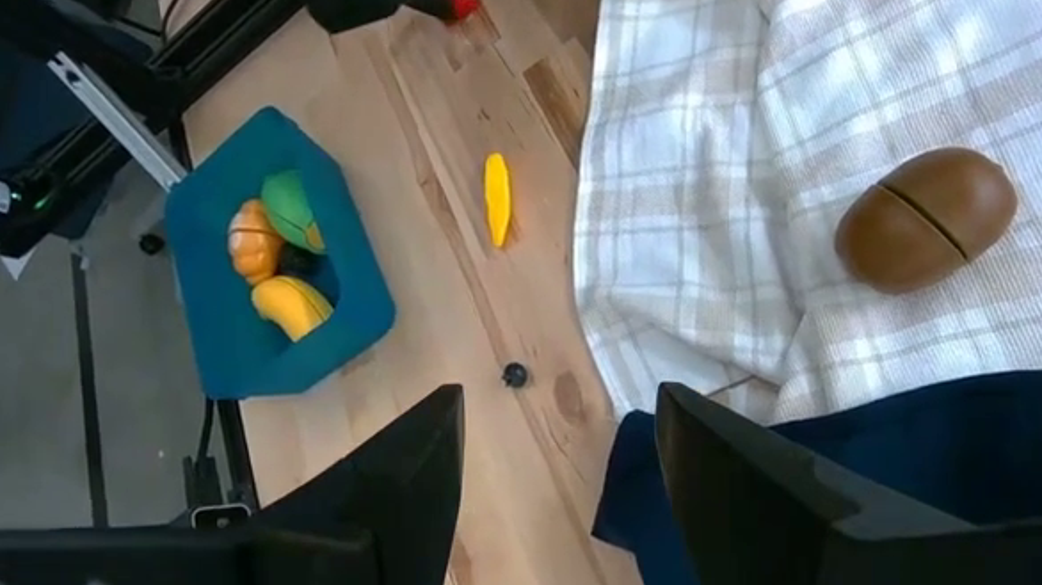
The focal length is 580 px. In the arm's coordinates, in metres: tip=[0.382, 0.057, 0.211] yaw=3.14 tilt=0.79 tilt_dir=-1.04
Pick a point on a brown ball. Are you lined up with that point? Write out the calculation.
Brown ball: pixel (930, 216)
Going straight down, the gripper lands at: (726, 453)
Gap right in the image ≈ 0.094 m
Gap up in the image ≈ 0.088 m
Image right, in the arm's axes = (cos(yaw), sin(yaw)) = (cos(3.14), sin(3.14)) = (-1.000, 0.002)
Image up, in the arm's axes = (-sin(yaw), cos(yaw)) = (-0.002, -1.000)
Move = gap right * image right + gap up * image up = 0.094 * (-1.000, 0.002) + 0.088 * (-0.002, -1.000) = (-0.094, -0.088) m
New position = tip + move = (0.382, 0.057) + (-0.094, -0.088) = (0.288, -0.031) m
Distance to move = sqrt((-0.094)^2 + (-0.088)^2) = 0.129 m
Lined up (within 0.02 m)? 0.129 >= 0.02, so no
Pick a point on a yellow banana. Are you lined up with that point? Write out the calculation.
Yellow banana: pixel (290, 304)
Going straight down, the gripper lands at: (726, 453)
Gap right in the image ≈ -0.276 m
Gap up in the image ≈ 0.107 m
Image right, in the arm's axes = (cos(yaw), sin(yaw)) = (cos(3.14), sin(3.14)) = (-1.000, 0.002)
Image up, in the arm's axes = (-sin(yaw), cos(yaw)) = (-0.002, -1.000)
Move = gap right * image right + gap up * image up = -0.276 * (-1.000, 0.002) + 0.107 * (-0.002, -1.000) = (0.276, -0.108) m
New position = tip + move = (0.382, 0.057) + (0.276, -0.108) = (0.658, -0.051) m
Distance to move = sqrt(0.276^2 + (-0.108)^2) = 0.296 m
Lined up (within 0.02 m)? 0.296 >= 0.02, so no
